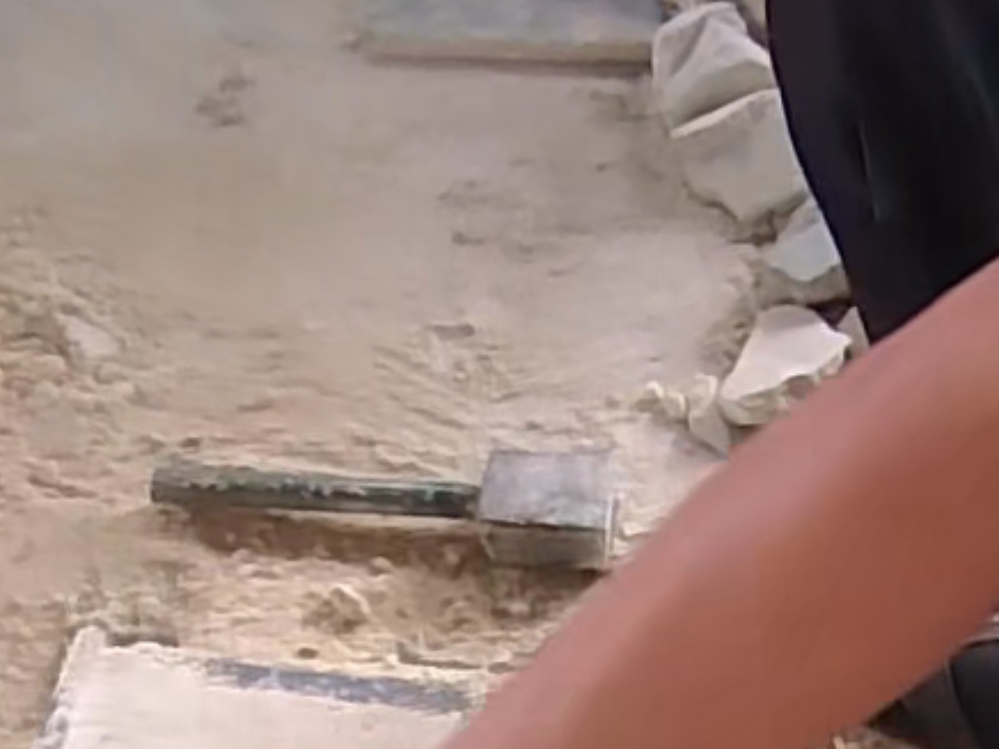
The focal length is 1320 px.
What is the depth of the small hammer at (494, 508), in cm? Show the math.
Edge pixels: (149, 493), (617, 514)
True size across the view ≈ 26.9 cm
Size in pixels = √((617 − 149)² + (514 − 493)²) = 468 px
Depth = focal length × true size / size in pixels = 1320 × 26.9 / 468 = 75.9 cm
